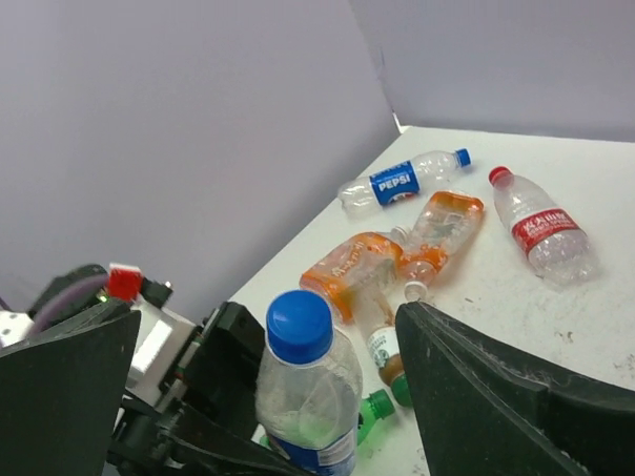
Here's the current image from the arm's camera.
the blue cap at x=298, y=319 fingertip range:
0.055 m
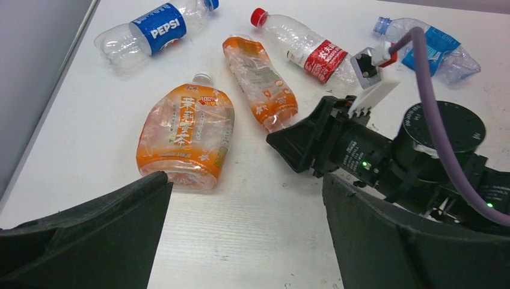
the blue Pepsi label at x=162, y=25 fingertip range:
0.381 m
